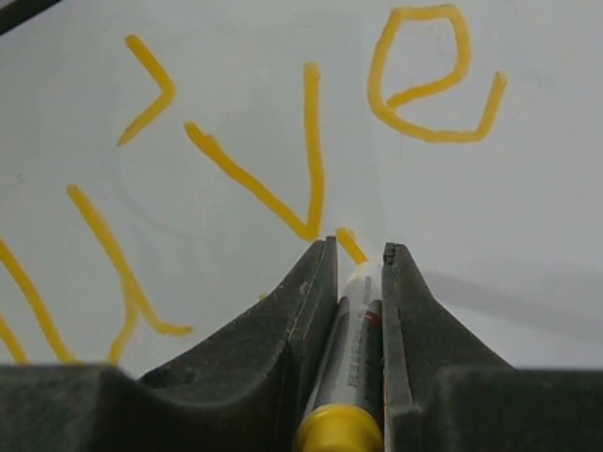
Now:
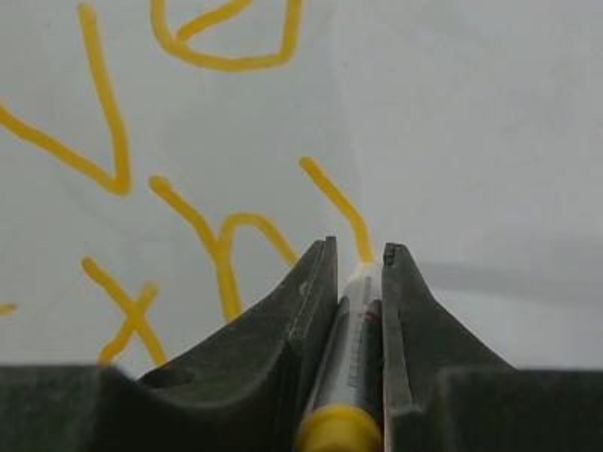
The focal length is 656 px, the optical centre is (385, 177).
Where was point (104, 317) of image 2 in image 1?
hidden
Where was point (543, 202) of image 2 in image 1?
out of view
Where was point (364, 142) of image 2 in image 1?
[537, 218]
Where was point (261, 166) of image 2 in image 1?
[440, 229]
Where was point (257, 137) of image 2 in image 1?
[441, 202]
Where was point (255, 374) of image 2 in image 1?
on the gripper
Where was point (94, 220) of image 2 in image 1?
[280, 259]
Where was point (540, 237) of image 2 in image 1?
out of view
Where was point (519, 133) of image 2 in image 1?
out of view
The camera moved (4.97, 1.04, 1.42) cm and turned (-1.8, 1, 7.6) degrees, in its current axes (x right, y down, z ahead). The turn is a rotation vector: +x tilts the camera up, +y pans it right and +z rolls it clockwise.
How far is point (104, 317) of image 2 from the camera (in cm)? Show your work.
Match in image 1: hidden, so can't triangulate
Depth by eye ≈ 18.9 cm
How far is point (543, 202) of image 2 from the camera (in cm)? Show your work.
Match in image 1: out of view, so can't triangulate
Depth by eye ≈ 19.8 cm
